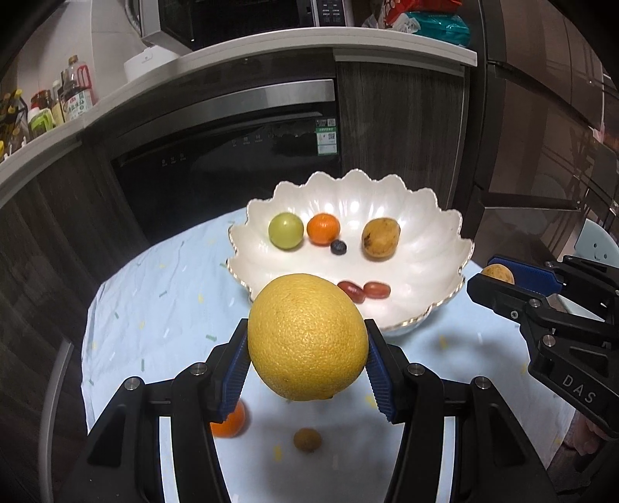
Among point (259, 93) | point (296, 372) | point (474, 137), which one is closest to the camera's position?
point (296, 372)

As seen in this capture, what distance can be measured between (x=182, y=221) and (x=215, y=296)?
410mm

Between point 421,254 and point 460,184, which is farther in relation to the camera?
point 460,184

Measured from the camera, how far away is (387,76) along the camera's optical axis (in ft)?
1.19

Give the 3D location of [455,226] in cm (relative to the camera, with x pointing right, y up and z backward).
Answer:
(18.3, 4.5, -24.9)

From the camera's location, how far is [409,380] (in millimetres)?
70

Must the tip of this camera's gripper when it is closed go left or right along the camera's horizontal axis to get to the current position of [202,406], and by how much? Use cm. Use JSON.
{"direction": "left", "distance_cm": 3.2}

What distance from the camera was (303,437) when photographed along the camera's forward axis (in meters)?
0.15

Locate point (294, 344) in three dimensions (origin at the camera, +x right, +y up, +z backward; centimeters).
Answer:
(-0.4, -2.9, -8.0)

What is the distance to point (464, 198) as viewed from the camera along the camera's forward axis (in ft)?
1.76

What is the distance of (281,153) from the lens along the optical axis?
488mm

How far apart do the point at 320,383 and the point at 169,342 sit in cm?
24.0

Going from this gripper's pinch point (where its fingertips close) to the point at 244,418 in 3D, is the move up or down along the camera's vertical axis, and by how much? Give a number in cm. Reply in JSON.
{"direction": "down", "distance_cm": 10.1}

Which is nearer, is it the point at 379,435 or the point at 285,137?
the point at 379,435

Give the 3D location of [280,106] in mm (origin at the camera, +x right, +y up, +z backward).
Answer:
(-54, 323, -413)

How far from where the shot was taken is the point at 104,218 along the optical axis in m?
0.47

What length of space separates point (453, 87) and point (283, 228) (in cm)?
52.3

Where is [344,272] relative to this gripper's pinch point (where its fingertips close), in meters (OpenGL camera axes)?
(0.047, 0.022, -0.161)

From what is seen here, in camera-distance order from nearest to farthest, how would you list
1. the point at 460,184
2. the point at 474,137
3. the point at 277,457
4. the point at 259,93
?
the point at 277,457 < the point at 259,93 < the point at 474,137 < the point at 460,184

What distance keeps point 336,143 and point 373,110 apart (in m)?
0.11

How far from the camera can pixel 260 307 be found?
0.09 m

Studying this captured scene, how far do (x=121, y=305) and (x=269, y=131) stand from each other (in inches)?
17.26

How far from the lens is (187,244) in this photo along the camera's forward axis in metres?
0.38

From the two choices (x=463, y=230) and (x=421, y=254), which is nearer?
(x=421, y=254)

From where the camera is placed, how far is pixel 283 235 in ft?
1.01

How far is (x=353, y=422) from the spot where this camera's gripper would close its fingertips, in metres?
0.12

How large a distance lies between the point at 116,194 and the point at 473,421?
0.78m
